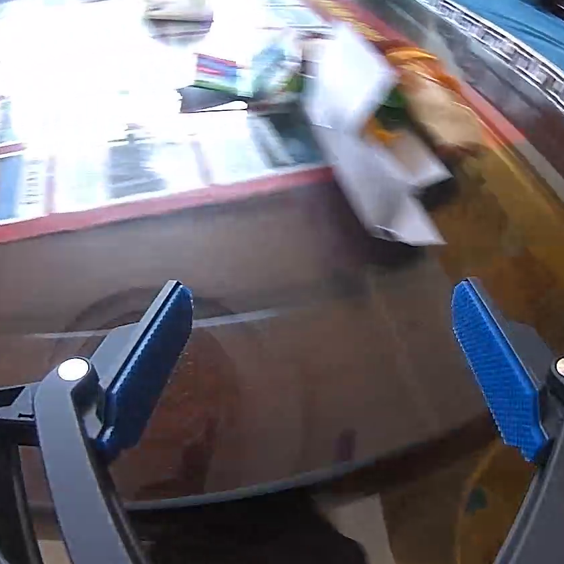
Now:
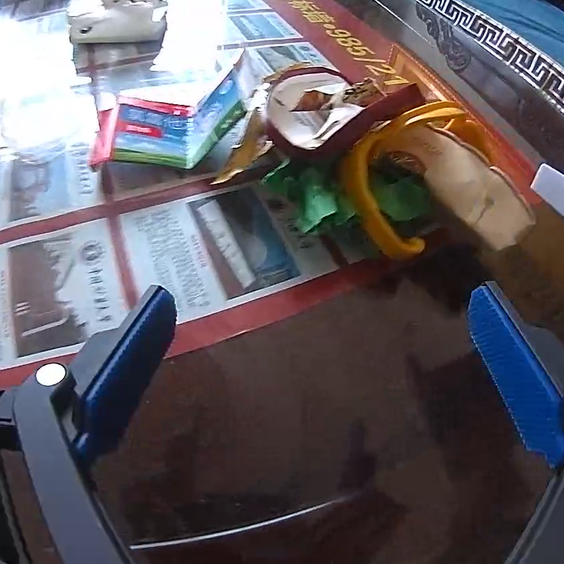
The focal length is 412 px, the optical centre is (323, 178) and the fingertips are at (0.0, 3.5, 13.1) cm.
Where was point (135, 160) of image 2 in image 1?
[210, 87]
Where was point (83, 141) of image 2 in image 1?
[162, 79]
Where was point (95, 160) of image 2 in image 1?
[181, 86]
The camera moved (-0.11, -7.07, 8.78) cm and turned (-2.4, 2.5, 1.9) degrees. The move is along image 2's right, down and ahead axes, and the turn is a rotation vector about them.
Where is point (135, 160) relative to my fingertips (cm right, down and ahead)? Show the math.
Same point in image 1: (210, 87)
Lens distortion: large, but it mostly cancels out here
With the camera's turn undone = (210, 87) rotated by (2.4, -2.5, -1.9) degrees = (186, 72)
Parallax in y = 72 - 160 = -88 px
Pixels from centre = 72 - 178 = -106 px
Depth = (focal length · move down - pixels from centre · move ahead) / parallax = (412 · (-7.07) - (-106) · 8.78) / (-88) = (-2912.84 - (-930.68)) / (-88) = -1982.16 / (-88) = 22.5 cm
Right of the camera ≈ -11.1 cm
Down from the camera ≈ -1.1 cm
From the fingertips = (right, down, depth) - fingertips = (-11.1, -1.1, 22.5) - (0.0, 3.5, 13.1) = (-11.1, -4.6, 9.4) cm
If I closed now, would that point be between the fingertips? no
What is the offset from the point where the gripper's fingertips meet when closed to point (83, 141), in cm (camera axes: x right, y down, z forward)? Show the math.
Same point in image 1: (162, 79)
Lens distortion: large, but it mostly cancels out here
With the camera's turn undone = (162, 79) rotated by (2.4, -2.5, -1.9) degrees = (135, 64)
Parallax in y = 64 - 141 = -77 px
Pixels from centre = 64 - 178 = -114 px
Depth = (focal length · move down - pixels from centre · move ahead) / parallax = (412 · (-7.07) - (-114) · 8.78) / (-77) = (-2912.84 - (-1000.92)) / (-77) = -1911.92 / (-77) = 24.8 cm
Right of the camera ≈ -16.6 cm
Down from the camera ≈ -2.6 cm
From the fingertips = (right, down, depth) - fingertips = (-16.6, -2.6, 24.8) - (0.0, 3.5, 13.1) = (-16.6, -6.1, 11.7) cm
If I closed now, would that point be between the fingertips? no
